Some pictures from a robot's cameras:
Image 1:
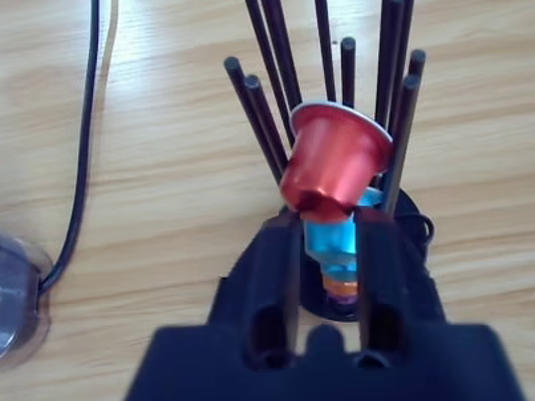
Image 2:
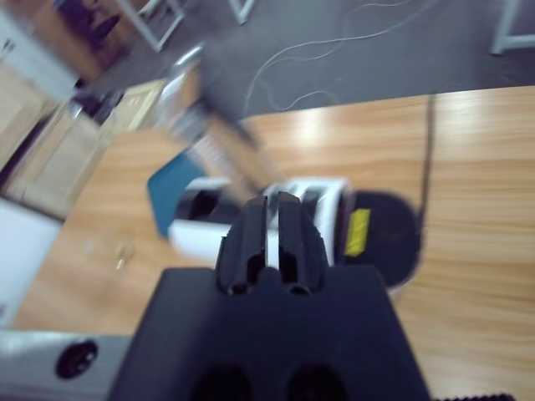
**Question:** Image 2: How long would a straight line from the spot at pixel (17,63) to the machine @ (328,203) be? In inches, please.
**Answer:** about 163.0 inches

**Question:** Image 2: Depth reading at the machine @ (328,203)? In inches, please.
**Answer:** about 8.6 inches

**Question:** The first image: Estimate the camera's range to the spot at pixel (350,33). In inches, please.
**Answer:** about 13.7 inches

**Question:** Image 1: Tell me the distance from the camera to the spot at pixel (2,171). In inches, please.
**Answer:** about 14.2 inches

